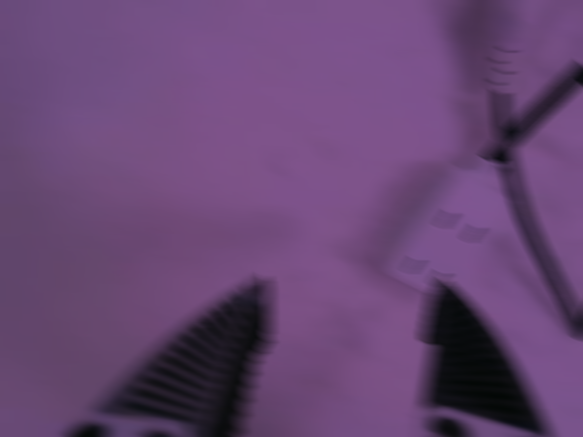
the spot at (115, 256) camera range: 18.6 centimetres
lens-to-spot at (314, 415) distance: 21.2 centimetres
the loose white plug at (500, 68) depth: 14.4 centimetres
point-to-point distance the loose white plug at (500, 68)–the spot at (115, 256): 17.2 centimetres
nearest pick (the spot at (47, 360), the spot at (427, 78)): the spot at (427, 78)
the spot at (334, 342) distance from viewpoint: 19.6 centimetres
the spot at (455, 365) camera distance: 9.1 centimetres
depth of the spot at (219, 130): 16.5 centimetres
